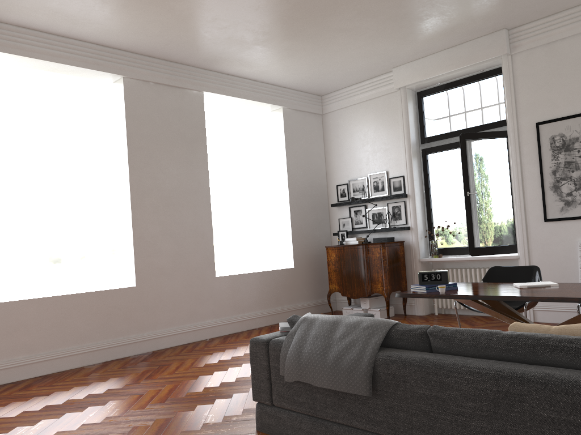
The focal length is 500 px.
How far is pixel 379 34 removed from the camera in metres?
6.71

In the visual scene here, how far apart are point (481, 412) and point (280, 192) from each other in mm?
6695

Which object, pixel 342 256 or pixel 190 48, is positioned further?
pixel 342 256

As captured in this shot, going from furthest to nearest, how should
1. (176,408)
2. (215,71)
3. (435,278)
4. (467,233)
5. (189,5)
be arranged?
(215,71), (467,233), (189,5), (435,278), (176,408)

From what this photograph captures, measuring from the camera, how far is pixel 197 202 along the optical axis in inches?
289

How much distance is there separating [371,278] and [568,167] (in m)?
3.15

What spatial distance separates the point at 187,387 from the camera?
4755 millimetres

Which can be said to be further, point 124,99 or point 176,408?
point 124,99

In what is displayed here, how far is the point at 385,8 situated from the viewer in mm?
5960

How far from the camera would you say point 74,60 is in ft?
20.3

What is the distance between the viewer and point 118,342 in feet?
20.8

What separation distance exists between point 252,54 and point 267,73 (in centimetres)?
88

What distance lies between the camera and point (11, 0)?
5172mm

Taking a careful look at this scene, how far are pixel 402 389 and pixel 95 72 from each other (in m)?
5.64

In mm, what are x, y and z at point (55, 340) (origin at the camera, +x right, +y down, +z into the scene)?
(-2724, 1302, 5826)

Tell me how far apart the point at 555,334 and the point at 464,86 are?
6.06 m

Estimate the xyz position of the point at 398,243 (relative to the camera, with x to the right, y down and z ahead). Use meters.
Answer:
(1.71, 0.24, 8.00)

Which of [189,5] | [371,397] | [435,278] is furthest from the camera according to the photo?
[189,5]

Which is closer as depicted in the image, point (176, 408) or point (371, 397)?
point (371, 397)

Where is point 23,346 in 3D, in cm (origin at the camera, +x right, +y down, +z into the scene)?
(-297, 132, 559)

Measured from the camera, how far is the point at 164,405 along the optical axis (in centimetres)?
424

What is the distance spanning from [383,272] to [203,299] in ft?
9.02

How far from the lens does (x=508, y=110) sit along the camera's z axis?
22.7 feet
